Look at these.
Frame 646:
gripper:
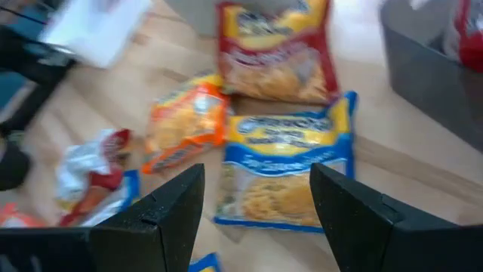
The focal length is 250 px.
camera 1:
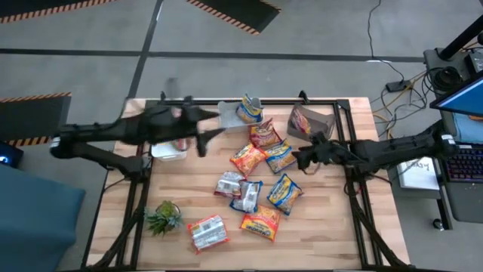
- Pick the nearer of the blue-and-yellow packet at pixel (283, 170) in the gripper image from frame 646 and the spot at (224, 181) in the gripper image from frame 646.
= blue-and-yellow packet at pixel (283, 170) in the gripper image from frame 646
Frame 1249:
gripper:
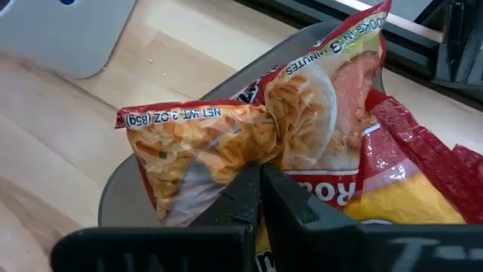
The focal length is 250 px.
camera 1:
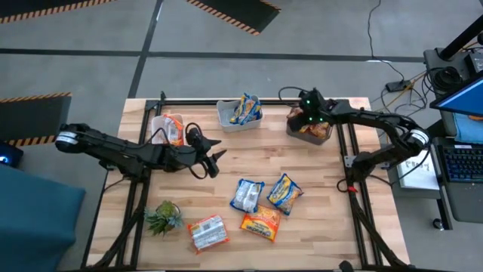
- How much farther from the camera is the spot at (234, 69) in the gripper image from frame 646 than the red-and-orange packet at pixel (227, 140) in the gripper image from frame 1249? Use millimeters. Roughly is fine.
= 159
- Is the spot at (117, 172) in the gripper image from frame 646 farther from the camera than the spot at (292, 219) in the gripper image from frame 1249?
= yes
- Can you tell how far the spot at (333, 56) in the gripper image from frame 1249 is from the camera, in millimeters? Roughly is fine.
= 93
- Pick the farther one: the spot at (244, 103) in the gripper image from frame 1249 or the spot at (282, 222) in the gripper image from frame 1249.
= spot at (244, 103) in the gripper image from frame 1249
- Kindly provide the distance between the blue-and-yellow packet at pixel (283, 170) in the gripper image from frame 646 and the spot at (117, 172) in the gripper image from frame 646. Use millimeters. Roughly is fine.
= 202
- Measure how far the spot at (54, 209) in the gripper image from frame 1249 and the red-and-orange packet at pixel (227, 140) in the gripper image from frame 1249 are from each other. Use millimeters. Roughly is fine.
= 159
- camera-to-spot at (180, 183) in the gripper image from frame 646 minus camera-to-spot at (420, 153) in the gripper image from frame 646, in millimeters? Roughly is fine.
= -105
